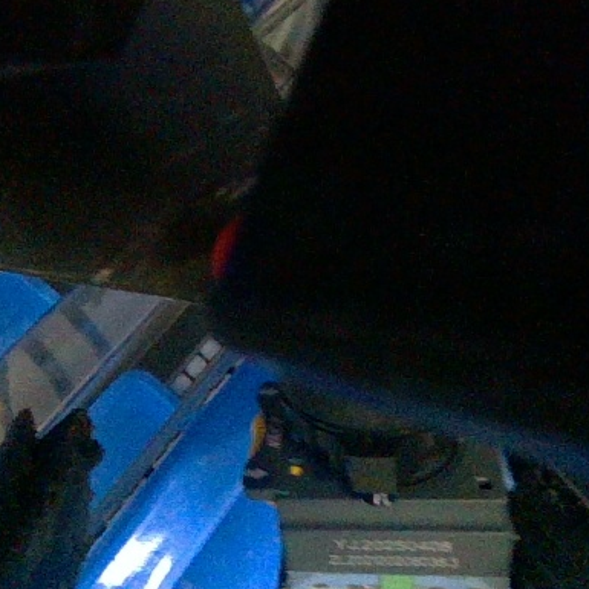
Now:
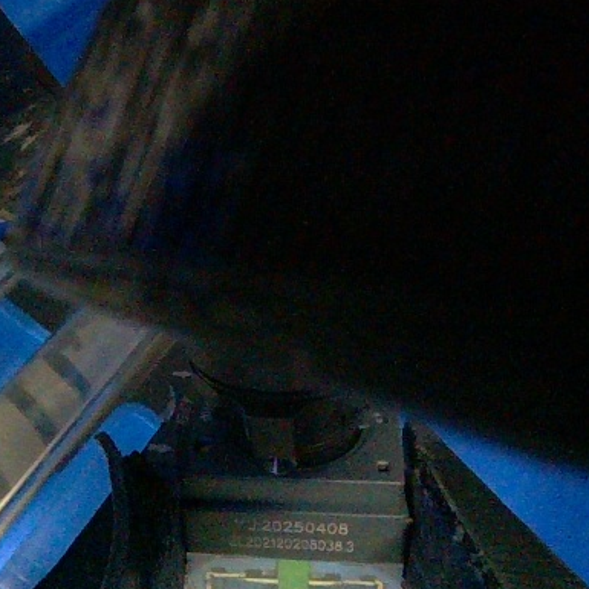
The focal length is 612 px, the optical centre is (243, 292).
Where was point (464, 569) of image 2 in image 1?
on the gripper
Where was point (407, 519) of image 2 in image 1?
on the gripper
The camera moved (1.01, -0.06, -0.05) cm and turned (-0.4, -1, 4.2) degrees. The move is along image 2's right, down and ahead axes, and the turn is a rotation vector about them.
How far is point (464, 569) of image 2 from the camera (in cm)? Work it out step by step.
In image 1: it moves with the camera, so can't triangulate
Depth ≈ 6.9 cm
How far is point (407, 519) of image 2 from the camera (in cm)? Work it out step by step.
In image 1: it moves with the camera, so can't triangulate
Depth ≈ 8.4 cm
